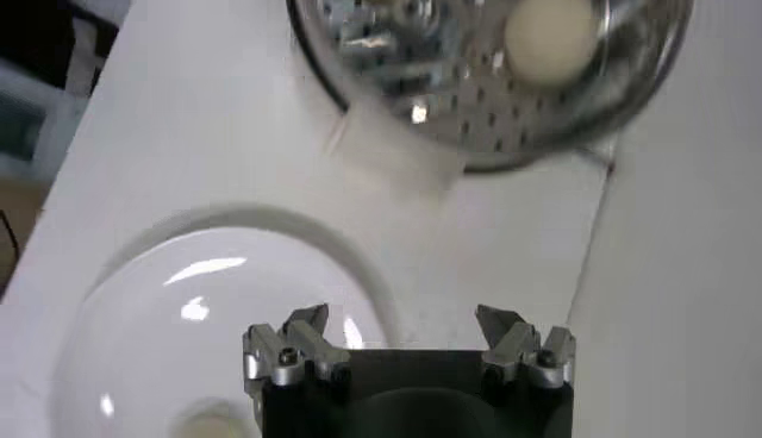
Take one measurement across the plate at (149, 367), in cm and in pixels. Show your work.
Actual size ≈ 19.5 cm
Opposite edges: (214, 229), (218, 415)
Size in the image = √((218 - 214)² + (415 - 229)²) = 186 px
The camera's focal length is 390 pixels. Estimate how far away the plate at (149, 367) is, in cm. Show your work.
Distance = focal length × actual size / size in the image = 390 × 19.5 / 186 = 40.9 cm
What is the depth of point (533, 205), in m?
0.498
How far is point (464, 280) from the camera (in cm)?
47.4
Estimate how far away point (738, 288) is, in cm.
32.7
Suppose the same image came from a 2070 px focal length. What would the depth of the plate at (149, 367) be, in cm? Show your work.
Distance = focal length × actual size / size in the image = 2070 × 19.5 / 186 = 217.0 cm
